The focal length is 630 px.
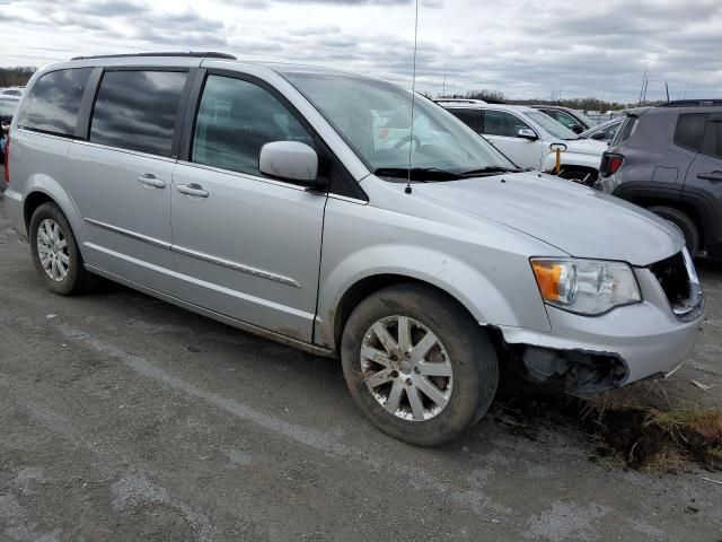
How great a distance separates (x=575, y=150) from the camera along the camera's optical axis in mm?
10305

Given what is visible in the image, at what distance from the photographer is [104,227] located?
437 centimetres

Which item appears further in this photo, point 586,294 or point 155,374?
point 155,374

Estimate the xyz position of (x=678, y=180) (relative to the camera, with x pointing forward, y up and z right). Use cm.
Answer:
(630, 91, 318)

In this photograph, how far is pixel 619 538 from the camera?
2498 millimetres

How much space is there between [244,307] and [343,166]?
1041 mm

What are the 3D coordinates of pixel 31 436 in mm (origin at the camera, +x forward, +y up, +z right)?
(3055, -803, -1602)

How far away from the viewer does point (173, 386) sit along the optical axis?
3.63 meters

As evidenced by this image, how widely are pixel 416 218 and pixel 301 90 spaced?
3.57 ft

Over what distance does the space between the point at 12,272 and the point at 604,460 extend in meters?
5.23

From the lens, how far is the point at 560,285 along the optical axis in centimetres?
263

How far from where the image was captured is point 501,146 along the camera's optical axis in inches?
457

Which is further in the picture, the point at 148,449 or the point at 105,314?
the point at 105,314

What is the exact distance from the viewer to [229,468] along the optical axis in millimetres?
2863

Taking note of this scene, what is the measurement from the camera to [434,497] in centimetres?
271

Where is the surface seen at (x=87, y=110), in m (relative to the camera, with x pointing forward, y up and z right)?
(4.55, 1.16, -1.98)

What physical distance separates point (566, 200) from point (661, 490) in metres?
1.48

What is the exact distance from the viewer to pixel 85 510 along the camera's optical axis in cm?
253

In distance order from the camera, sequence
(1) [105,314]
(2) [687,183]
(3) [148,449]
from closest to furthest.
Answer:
(3) [148,449], (1) [105,314], (2) [687,183]

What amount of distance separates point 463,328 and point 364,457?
795 mm

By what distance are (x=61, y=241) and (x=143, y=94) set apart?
1497 mm

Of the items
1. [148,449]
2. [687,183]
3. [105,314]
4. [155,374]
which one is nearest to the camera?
[148,449]

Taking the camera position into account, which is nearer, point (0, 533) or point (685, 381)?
point (0, 533)
